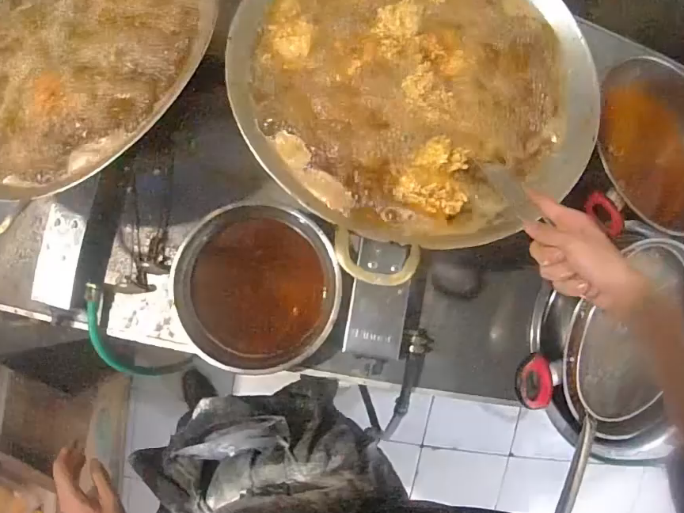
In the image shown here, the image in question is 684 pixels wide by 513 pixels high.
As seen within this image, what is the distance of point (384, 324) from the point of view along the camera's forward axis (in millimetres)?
730

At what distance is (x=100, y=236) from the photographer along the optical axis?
0.765 metres

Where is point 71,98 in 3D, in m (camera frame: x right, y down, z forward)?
(-0.366, -0.221, 0.559)

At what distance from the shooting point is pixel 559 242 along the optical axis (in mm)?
460

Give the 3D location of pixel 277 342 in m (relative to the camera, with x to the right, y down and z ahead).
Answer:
(-0.099, 0.130, 0.731)

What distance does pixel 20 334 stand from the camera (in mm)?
983

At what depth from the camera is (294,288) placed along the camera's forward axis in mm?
731

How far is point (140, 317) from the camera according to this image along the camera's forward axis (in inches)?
30.42

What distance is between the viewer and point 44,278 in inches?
27.67

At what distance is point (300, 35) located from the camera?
56.9 cm

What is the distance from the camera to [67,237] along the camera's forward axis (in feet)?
2.353
